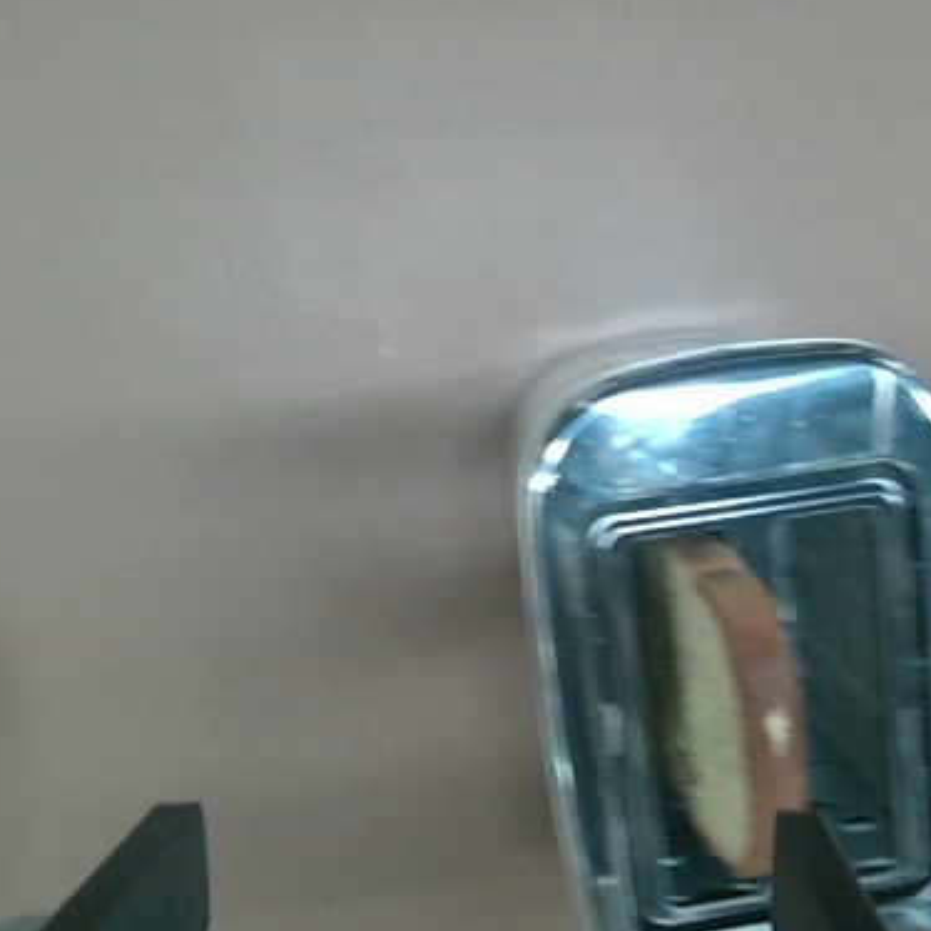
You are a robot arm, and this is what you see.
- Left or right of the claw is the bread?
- I'm going with right.
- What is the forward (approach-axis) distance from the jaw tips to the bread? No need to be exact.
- Still 124 mm.
